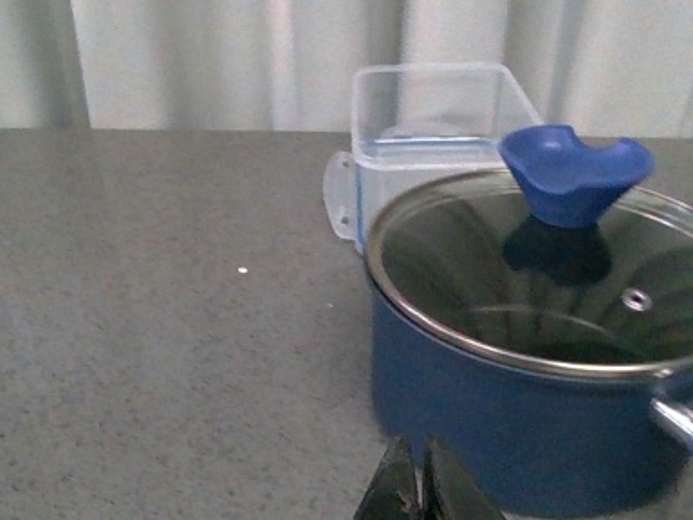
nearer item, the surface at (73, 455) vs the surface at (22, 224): The surface at (73, 455)
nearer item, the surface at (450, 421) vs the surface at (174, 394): The surface at (450, 421)
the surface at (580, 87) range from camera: 67.7 cm
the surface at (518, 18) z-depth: 65.3 cm
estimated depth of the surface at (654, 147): 68.3 cm
